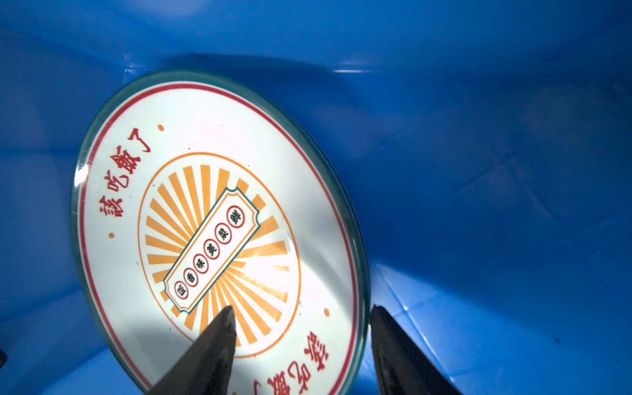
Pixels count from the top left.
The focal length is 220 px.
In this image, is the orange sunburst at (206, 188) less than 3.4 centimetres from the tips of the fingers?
No.

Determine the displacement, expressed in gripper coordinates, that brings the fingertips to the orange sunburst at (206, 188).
5.5 centimetres left, 3.2 centimetres up, 5.5 centimetres forward.

